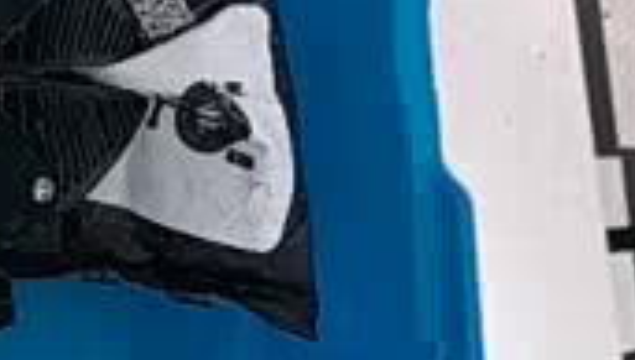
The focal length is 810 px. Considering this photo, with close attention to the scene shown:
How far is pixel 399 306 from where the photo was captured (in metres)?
0.22

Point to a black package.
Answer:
(239, 269)

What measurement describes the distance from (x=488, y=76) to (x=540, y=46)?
4.6 cm

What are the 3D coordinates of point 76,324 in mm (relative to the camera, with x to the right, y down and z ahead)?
(-64, 38, 229)

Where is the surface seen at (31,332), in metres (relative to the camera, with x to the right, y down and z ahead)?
(-0.073, 0.038, 0.222)

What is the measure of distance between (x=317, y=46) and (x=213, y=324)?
8.9 cm

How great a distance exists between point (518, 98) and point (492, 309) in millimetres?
96

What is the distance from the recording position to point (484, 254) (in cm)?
33.5

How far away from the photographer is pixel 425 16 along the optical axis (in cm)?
23.3

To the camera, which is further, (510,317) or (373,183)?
(510,317)

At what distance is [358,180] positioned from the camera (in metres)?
0.23

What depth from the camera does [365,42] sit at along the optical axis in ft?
0.77

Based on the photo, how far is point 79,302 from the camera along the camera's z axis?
9.05 inches

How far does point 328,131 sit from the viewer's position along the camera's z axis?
24.3 cm

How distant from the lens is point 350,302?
23.4 centimetres

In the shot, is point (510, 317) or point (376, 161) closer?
point (376, 161)
